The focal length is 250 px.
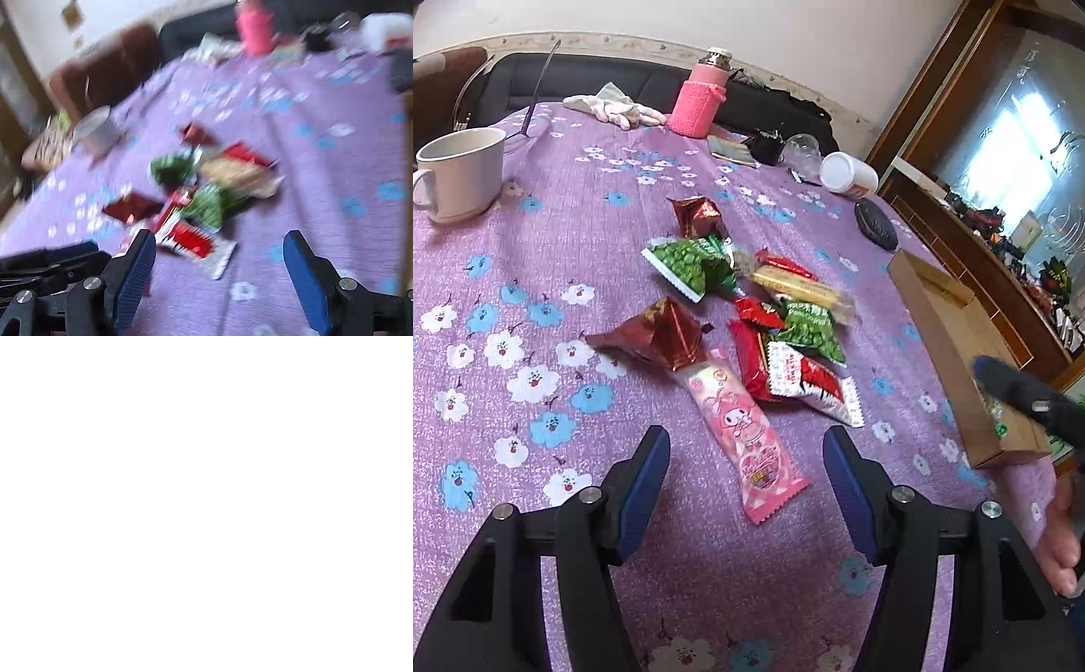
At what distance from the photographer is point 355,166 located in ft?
0.741

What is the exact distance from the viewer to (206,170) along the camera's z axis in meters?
0.273

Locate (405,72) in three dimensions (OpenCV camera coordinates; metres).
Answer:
(0.298, -0.146, 0.265)

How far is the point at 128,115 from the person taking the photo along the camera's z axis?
549mm

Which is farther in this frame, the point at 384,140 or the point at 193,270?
the point at 384,140

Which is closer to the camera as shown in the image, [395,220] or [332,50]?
[395,220]

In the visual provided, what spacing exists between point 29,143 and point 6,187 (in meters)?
0.649

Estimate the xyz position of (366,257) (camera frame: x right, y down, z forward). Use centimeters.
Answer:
(12.5, 7.0, 15.7)

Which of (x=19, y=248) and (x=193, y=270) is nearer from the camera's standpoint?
(x=193, y=270)

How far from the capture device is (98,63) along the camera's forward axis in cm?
137.4

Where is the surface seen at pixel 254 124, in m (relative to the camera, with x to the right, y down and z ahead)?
(0.067, -0.061, 0.342)

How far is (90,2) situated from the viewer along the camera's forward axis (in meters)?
1.790

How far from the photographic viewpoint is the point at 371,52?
0.400 metres

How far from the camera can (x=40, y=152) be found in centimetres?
198.8

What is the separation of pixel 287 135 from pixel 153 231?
194mm

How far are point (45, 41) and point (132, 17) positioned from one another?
4.573 ft

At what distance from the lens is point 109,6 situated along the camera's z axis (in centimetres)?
178.7

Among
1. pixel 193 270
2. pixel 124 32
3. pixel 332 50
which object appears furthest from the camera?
pixel 124 32

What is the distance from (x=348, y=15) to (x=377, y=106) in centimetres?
32.2

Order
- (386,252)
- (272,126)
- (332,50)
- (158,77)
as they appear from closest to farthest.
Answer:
(386,252) < (272,126) < (332,50) < (158,77)

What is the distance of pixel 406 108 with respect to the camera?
0.756ft

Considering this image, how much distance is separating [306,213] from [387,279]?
9.6 centimetres

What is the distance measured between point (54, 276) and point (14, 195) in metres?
3.020
